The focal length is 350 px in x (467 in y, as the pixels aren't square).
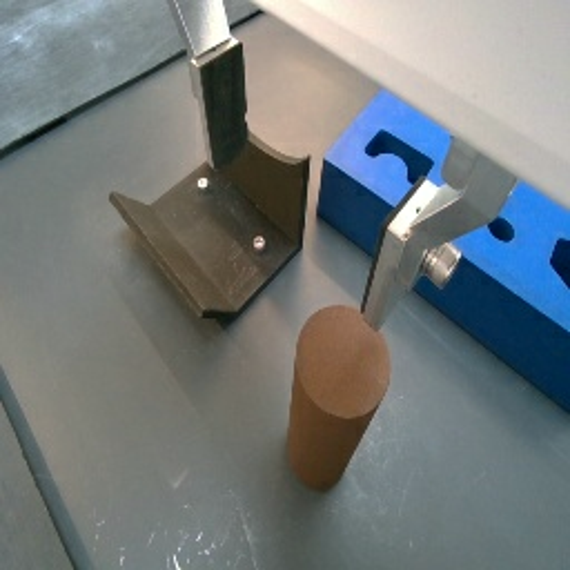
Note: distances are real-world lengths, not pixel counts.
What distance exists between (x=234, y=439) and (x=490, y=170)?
7.72 inches

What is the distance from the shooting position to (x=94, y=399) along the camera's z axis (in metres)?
0.240

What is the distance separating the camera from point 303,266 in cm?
29.4

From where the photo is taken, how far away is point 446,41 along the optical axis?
63 millimetres

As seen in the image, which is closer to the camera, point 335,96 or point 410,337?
point 410,337

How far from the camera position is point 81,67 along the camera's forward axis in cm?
37.8

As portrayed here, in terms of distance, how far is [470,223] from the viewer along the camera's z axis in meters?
0.089

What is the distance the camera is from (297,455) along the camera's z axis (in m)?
0.197

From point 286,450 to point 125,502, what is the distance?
0.333 feet

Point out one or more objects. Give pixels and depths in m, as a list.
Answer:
- dark fixture (212, 234): 0.298 m
- peg (473, 223): 0.088 m

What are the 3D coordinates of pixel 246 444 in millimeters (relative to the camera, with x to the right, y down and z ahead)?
(-21, 79, 228)

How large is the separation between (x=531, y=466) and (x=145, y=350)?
27.0 centimetres

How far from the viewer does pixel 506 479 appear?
0.221m

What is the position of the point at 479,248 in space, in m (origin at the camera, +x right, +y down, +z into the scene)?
(0.140, -0.019, 0.240)

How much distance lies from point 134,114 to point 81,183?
8.9 centimetres

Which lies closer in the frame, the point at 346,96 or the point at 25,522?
the point at 25,522

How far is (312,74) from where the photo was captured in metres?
0.422

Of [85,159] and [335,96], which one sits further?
[335,96]
